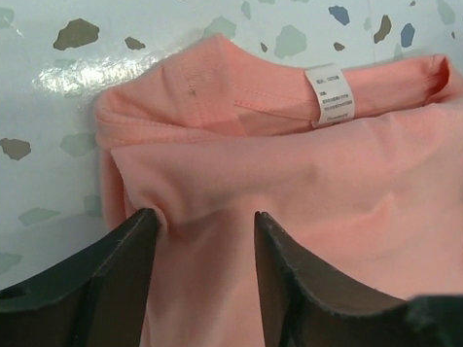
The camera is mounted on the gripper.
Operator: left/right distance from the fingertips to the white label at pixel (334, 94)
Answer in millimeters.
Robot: 69 to the right
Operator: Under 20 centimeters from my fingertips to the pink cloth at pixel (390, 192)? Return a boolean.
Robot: true
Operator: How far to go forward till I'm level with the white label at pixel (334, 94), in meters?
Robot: 0.084
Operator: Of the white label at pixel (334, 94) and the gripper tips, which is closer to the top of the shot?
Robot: the white label at pixel (334, 94)
